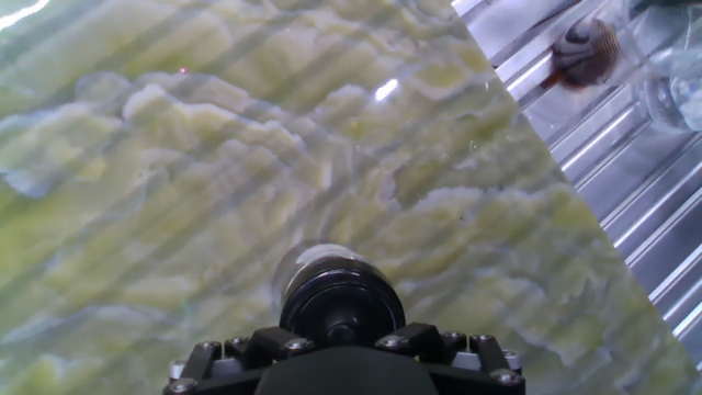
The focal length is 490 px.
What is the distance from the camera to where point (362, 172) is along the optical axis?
1.211ft

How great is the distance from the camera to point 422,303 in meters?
0.38

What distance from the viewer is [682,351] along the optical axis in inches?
16.88

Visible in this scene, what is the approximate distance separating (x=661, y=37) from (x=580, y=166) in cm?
11.2

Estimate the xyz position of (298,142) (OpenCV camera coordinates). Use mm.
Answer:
(-40, -37, 359)

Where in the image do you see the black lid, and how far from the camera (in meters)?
(341, 309), 0.221 meters

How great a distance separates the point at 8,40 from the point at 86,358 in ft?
0.70

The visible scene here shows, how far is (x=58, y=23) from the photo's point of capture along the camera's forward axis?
0.33m

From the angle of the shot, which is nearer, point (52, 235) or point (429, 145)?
point (52, 235)

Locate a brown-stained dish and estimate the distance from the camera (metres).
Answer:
(580, 54), 0.399 metres

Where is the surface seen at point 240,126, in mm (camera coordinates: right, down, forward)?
(-80, -47, 351)

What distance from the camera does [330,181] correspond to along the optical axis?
364 millimetres

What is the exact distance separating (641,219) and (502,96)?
164 millimetres

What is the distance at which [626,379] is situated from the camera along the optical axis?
415 mm

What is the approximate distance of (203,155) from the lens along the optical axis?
1.134 ft

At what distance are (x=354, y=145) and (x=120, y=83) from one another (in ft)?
0.54

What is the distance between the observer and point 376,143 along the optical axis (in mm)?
372

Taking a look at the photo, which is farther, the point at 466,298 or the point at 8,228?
the point at 466,298
